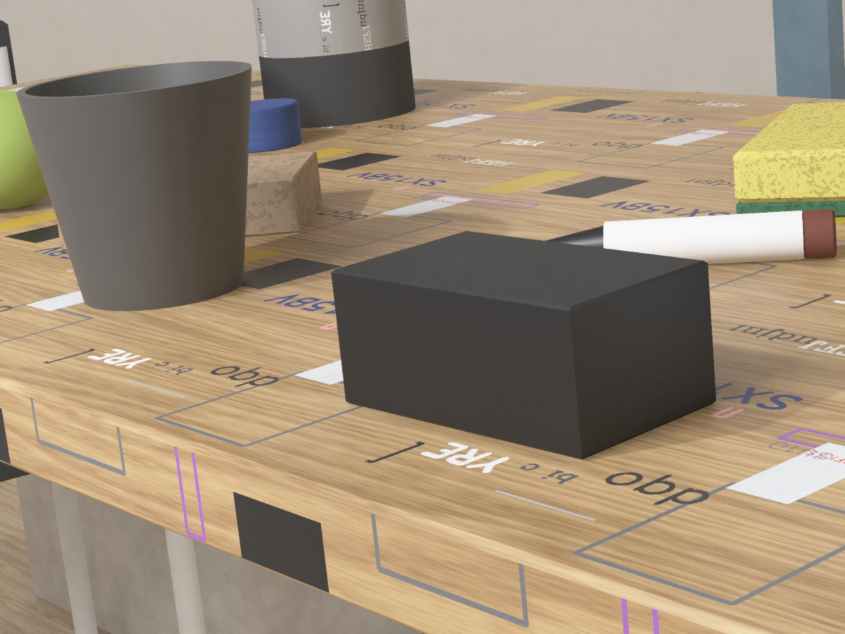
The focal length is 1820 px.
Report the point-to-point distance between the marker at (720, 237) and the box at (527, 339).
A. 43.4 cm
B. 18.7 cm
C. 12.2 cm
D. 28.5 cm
B.
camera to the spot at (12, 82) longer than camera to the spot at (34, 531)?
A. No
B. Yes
A.
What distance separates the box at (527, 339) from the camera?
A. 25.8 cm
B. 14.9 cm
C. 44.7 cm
C.
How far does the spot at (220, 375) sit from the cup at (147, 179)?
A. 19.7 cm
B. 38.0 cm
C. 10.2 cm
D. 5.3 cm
C.
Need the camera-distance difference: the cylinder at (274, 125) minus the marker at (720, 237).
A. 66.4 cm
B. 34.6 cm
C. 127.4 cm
B.
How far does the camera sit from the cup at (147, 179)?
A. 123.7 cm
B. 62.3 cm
B.
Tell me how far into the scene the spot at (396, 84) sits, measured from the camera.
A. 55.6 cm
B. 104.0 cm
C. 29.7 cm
B.
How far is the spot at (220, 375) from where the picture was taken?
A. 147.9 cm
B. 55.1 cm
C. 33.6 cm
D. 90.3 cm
B.
